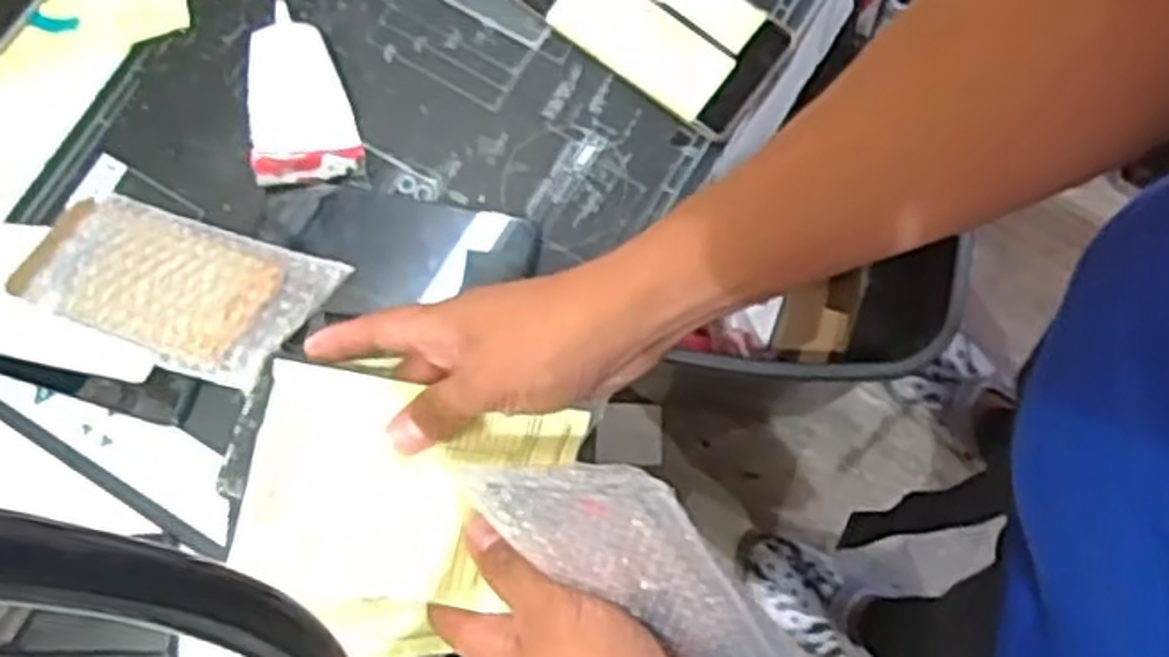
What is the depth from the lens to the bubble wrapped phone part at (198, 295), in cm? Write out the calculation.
Edge pixels: (31, 250), (298, 331)
Real size across the line of sight ≈ 14.8 cm
Apparent size = sqrt((298 - 31)^2 + (331 - 250)^2) = 279 px
Focal length ≈ 1080 px
Depth = focal length * real size / apparent size = 1080 * 14.8 / 279 = 57.3 cm
